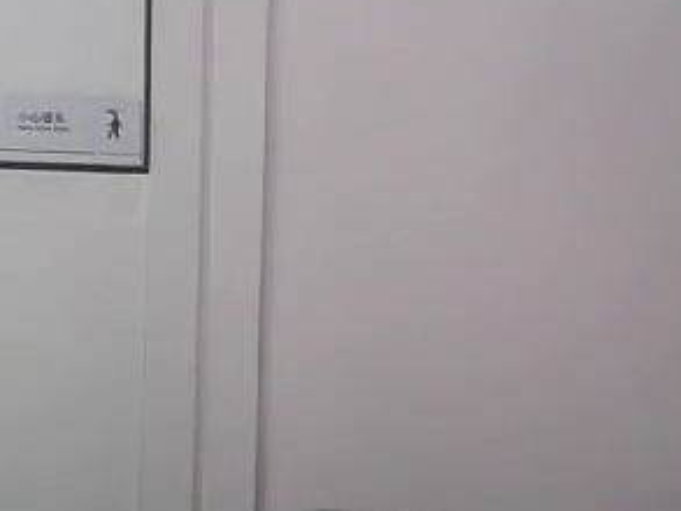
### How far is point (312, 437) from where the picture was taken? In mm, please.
1011 mm

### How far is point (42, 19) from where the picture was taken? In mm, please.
1108 mm

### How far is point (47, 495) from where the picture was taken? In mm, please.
1056 mm

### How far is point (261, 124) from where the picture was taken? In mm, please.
1049 mm

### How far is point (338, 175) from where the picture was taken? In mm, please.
1034 mm

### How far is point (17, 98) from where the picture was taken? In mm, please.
1106 mm

